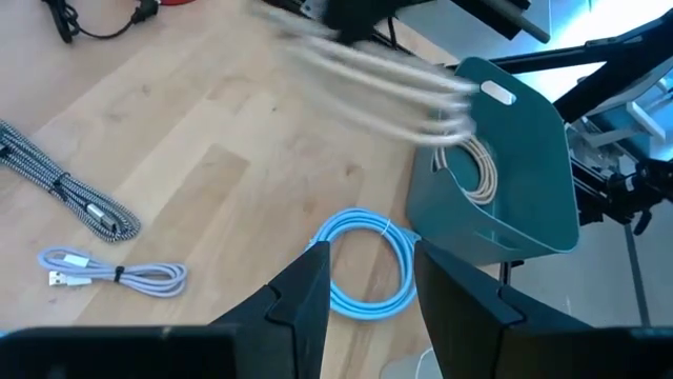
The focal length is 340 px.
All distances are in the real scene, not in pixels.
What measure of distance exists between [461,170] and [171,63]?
44.3cm

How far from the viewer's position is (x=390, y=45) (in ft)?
1.947

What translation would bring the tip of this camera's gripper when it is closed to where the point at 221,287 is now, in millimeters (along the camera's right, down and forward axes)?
(-126, 74, 222)

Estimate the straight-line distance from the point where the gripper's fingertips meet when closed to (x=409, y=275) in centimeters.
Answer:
31.2

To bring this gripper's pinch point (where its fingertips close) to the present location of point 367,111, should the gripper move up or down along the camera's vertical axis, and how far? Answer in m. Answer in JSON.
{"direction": "up", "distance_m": 0.064}

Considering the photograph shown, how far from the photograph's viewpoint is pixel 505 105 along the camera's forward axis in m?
0.537

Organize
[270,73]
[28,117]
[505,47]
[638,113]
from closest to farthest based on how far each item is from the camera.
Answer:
[28,117]
[270,73]
[505,47]
[638,113]

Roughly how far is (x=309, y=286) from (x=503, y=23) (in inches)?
36.63

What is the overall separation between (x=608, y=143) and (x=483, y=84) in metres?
1.977

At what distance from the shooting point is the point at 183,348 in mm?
36

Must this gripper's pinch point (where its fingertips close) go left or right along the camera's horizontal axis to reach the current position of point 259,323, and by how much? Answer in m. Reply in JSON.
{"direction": "left", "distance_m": 0.024}

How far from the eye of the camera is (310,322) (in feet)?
0.239

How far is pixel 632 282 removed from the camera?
79.04 inches

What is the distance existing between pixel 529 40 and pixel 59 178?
93.6cm

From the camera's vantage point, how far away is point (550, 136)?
51.0cm

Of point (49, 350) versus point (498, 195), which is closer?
point (49, 350)

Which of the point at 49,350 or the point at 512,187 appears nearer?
the point at 49,350

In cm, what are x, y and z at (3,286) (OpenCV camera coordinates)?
(-26.8, 7.5, 26.9)

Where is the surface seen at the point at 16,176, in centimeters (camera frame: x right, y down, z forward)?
(-29.4, -1.5, 30.7)

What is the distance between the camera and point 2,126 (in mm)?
310

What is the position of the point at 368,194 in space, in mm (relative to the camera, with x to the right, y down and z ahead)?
(39, 1, 455)

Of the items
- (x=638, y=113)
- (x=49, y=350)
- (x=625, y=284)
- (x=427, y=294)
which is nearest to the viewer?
(x=49, y=350)

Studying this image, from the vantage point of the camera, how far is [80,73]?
1.232 feet

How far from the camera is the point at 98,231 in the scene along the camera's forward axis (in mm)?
309

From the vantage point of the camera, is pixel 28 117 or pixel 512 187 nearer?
pixel 28 117

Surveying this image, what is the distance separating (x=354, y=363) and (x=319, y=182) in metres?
0.210

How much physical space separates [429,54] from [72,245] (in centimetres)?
64.5
